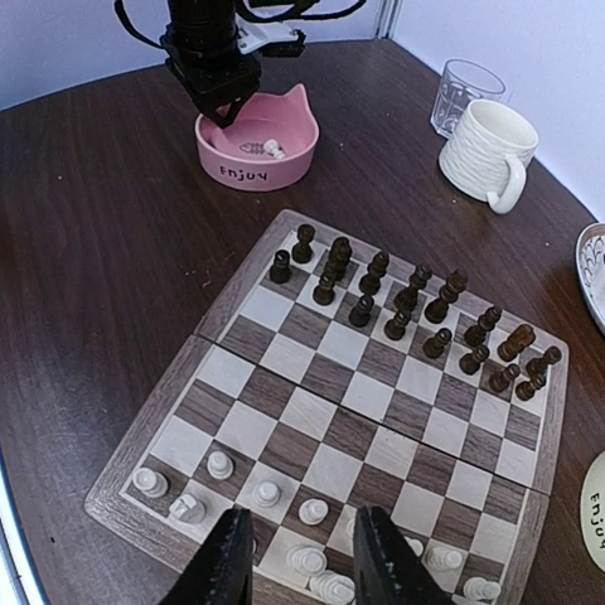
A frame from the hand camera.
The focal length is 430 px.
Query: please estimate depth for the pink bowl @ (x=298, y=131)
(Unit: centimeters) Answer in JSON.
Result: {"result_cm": 44.2}
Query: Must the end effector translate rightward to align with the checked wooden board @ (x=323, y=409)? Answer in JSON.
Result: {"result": true}
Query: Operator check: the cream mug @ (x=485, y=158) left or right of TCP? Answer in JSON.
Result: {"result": "right"}
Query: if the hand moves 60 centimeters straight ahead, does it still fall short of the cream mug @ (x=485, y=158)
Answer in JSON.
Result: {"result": false}
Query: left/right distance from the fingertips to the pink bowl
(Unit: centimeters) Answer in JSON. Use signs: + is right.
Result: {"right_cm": -0.3}
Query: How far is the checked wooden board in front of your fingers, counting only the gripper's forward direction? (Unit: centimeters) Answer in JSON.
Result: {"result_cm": 16.1}
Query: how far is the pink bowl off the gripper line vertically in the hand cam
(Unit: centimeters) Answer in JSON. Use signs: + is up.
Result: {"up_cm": 7.6}
